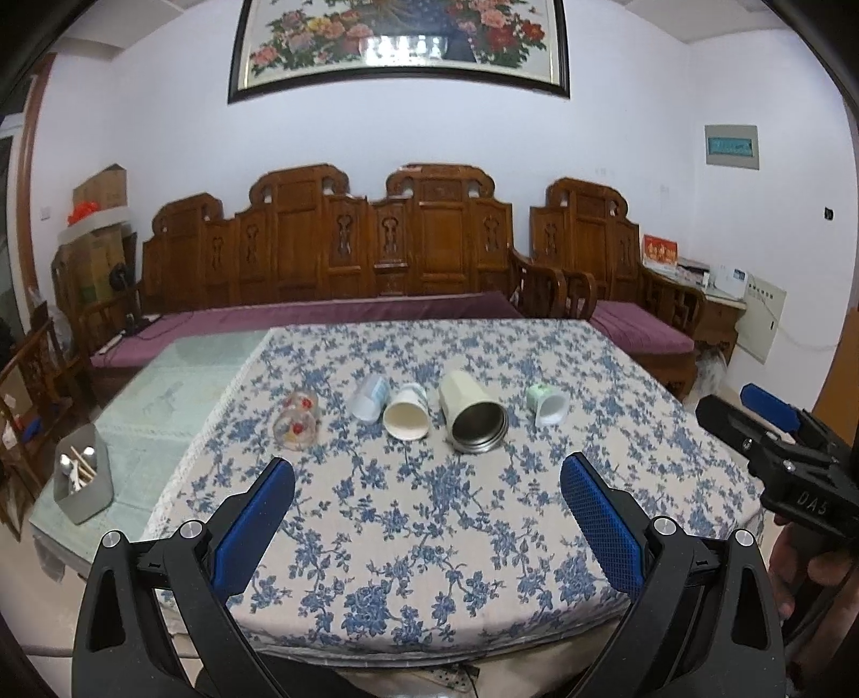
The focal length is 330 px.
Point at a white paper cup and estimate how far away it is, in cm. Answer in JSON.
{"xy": [407, 413], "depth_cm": 50.0}
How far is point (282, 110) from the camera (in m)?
1.181
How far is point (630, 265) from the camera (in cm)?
157.2
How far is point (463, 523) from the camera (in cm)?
37.5
